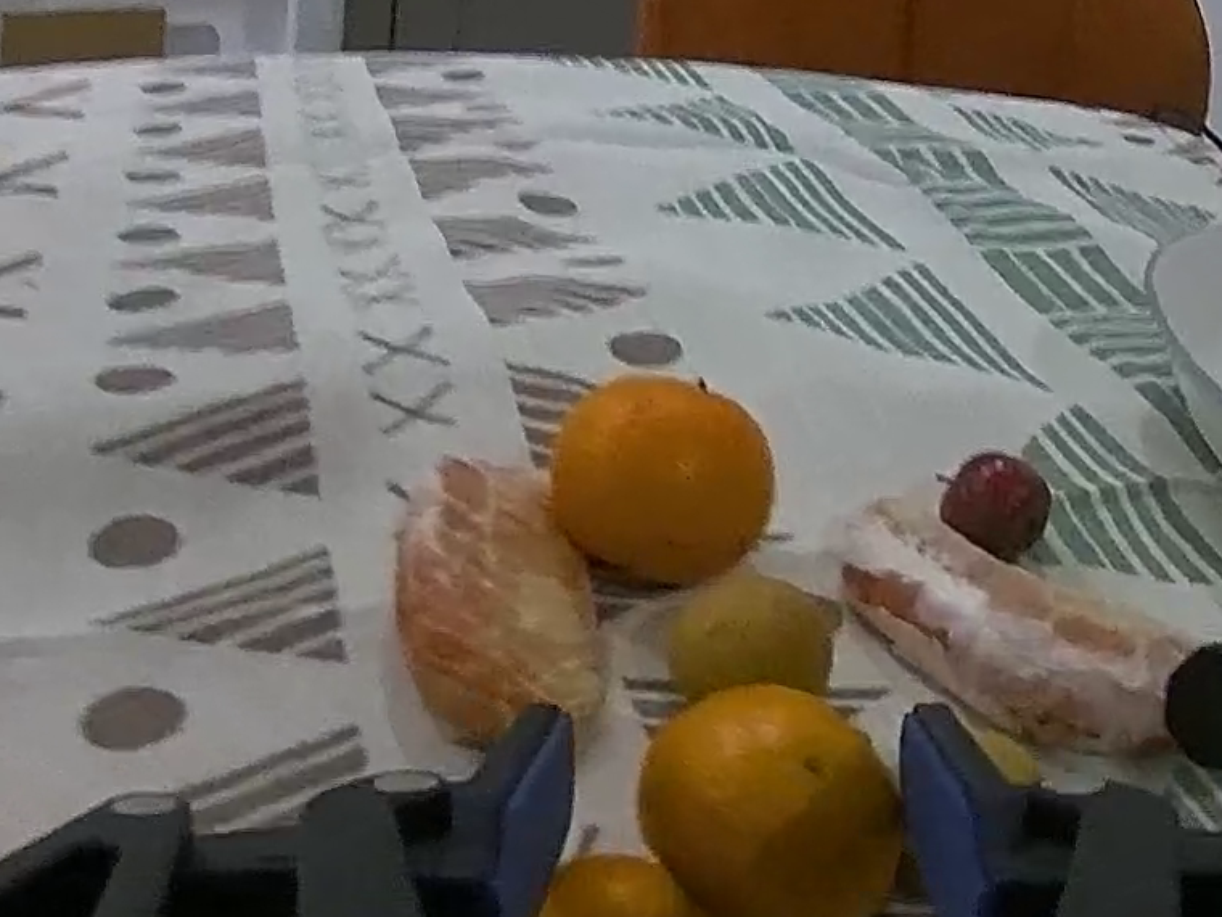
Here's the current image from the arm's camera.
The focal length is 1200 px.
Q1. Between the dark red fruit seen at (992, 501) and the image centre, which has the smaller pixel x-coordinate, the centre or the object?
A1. the centre

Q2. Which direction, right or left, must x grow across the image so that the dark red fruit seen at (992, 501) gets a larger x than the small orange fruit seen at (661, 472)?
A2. right

